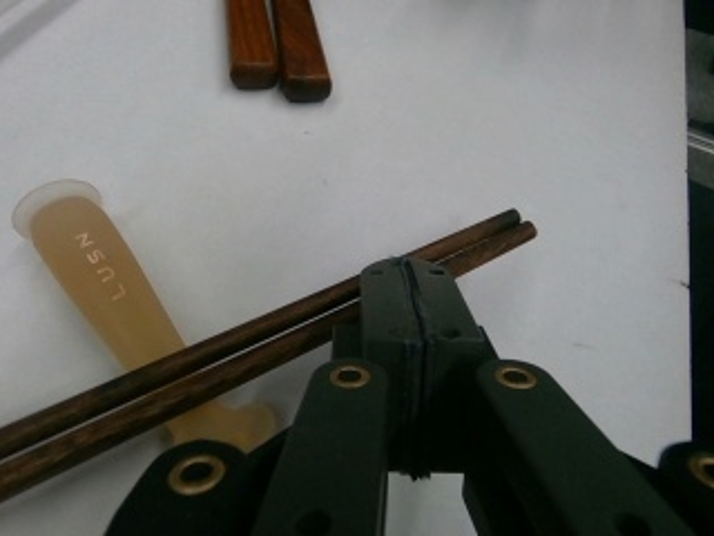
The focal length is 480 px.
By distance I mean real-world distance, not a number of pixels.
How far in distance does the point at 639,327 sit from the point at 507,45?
12.5 cm

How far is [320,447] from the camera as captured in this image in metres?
0.056

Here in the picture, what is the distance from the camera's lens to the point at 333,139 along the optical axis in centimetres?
16.0

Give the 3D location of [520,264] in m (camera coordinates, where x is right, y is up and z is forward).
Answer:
(0.049, 0.001, 0.144)

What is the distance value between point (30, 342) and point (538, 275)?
13.6 cm

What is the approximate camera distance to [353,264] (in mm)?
137

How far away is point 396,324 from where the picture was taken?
0.264 ft

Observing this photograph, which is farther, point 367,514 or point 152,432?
point 152,432

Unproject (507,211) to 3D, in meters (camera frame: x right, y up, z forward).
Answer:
(0.047, 0.018, 0.151)

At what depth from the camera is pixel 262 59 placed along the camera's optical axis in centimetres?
15.9

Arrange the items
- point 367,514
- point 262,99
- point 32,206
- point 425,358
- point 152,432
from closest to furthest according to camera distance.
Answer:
point 367,514, point 425,358, point 152,432, point 32,206, point 262,99

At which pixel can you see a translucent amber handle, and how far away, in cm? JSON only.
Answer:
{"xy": [103, 278], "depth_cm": 11.2}

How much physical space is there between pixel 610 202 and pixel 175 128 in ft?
0.475

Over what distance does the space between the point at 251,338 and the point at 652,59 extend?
20.7 centimetres

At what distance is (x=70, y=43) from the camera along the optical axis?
0.549ft

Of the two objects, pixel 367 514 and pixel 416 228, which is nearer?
pixel 367 514

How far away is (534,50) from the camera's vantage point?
19.8cm

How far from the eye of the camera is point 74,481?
0.102 meters
